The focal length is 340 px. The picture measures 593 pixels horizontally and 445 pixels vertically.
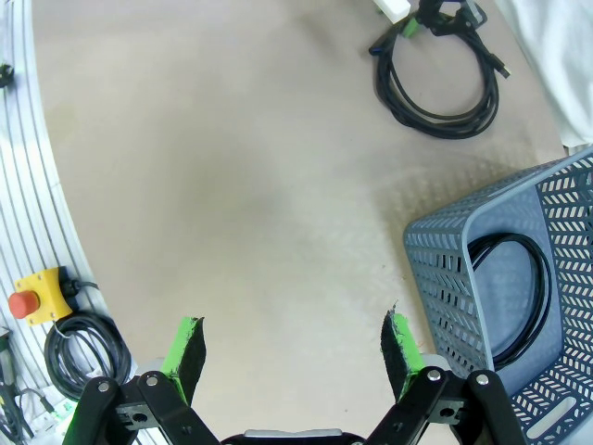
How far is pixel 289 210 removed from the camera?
1.042 feet

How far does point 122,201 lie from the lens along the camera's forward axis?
301 mm

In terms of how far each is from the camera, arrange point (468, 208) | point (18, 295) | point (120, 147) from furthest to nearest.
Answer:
1. point (18, 295)
2. point (120, 147)
3. point (468, 208)

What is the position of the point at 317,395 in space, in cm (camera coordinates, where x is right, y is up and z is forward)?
(2.2, -17.7, 32.7)

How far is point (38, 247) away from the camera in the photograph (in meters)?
0.42

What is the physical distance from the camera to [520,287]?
344 millimetres

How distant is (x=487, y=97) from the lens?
326 mm

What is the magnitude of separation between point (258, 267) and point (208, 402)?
15.9 cm

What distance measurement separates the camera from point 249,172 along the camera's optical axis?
1.026ft

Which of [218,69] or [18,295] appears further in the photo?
[18,295]

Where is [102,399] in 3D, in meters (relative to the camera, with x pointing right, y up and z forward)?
(-0.055, -0.048, 0.074)

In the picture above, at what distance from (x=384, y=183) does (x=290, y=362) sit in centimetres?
20.4

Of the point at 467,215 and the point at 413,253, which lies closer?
the point at 467,215

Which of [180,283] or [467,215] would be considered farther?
[180,283]

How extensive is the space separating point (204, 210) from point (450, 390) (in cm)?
27.0

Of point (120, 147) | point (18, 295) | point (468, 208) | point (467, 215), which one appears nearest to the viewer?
point (467, 215)

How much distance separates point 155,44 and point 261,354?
344mm

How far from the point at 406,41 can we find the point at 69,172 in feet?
1.30

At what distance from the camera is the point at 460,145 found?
0.33 m

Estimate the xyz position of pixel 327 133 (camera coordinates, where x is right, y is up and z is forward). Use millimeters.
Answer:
(31, 93, 319)

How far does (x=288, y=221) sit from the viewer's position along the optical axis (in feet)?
1.04

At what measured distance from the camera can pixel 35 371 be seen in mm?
423

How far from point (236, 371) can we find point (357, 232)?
0.19m
